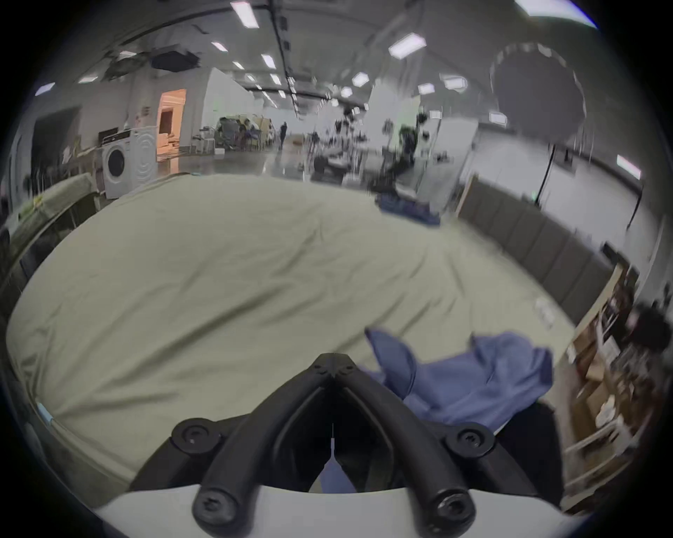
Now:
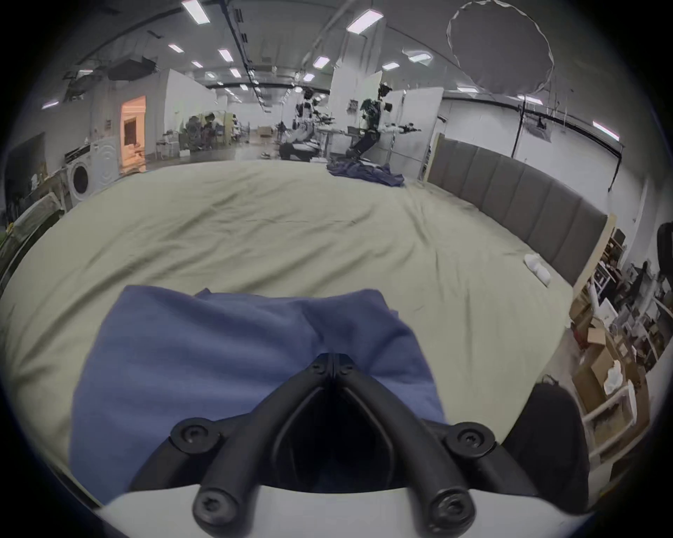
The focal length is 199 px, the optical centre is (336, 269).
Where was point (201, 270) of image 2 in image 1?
[328, 307]
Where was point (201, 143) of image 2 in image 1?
[234, 144]
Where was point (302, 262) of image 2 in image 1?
[394, 306]
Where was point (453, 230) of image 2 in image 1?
[481, 277]
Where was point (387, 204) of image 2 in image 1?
[433, 249]
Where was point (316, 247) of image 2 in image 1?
[398, 294]
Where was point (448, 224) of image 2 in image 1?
[477, 271]
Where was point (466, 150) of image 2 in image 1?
[497, 193]
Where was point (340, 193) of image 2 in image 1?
[397, 237]
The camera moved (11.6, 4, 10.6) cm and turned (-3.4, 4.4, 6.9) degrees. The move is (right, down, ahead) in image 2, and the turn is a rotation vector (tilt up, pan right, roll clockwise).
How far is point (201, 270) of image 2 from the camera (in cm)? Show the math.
Same point in image 1: (328, 307)
Lens distortion: too large to triangulate
Depth ≈ 18.1 cm
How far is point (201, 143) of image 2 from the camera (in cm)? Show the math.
Same point in image 1: (234, 144)
Lens distortion: too large to triangulate
Depth ≈ 436.4 cm
